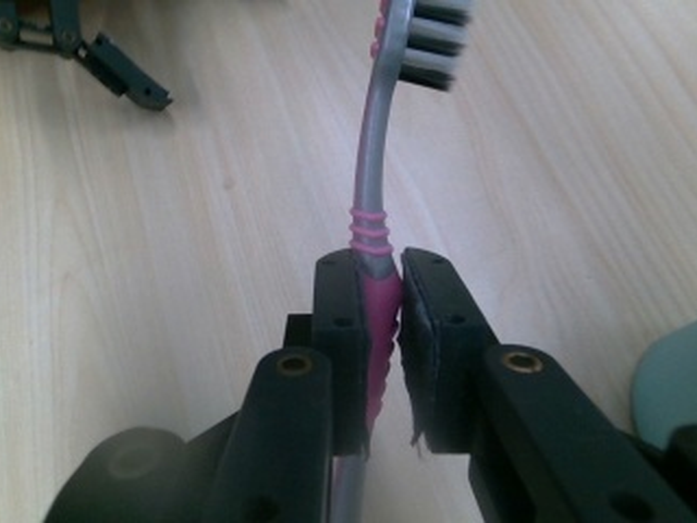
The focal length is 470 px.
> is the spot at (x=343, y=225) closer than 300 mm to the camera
Yes.
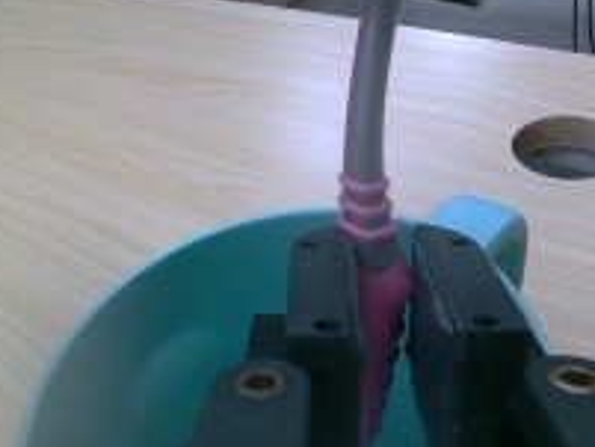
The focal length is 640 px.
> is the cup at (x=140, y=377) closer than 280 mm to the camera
Yes.
